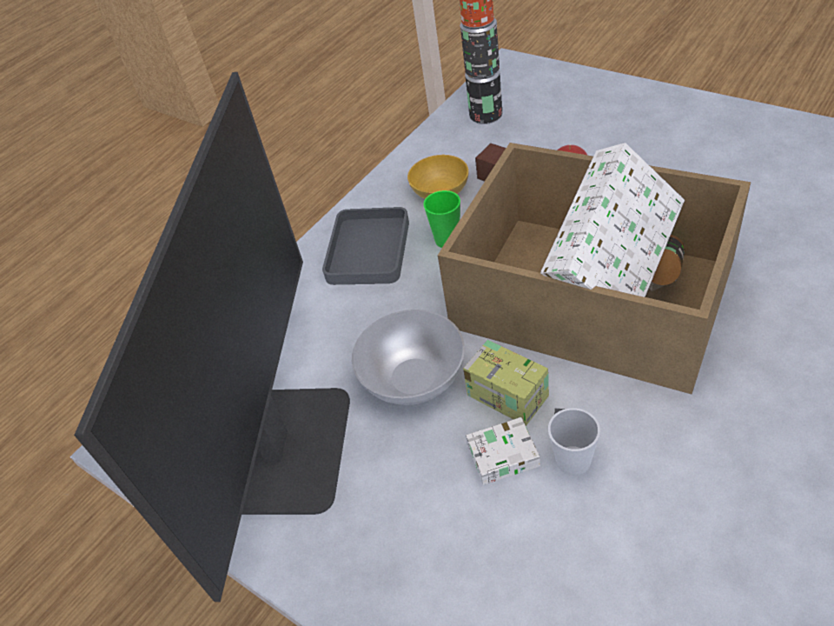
additional distance the tray near (367, 246) beyond the bowl near (408, 356) (m):
0.2
the point at (268, 481) z-depth (m):
1.1
the point at (12, 138) depth from viewpoint (m):
3.2
depth of the point at (274, 401) (m):
1.2
closest between the point at (619, 51) and the cup near (443, 220):
cup near (443, 220)
the point at (284, 320) observed depth (m):
1.2
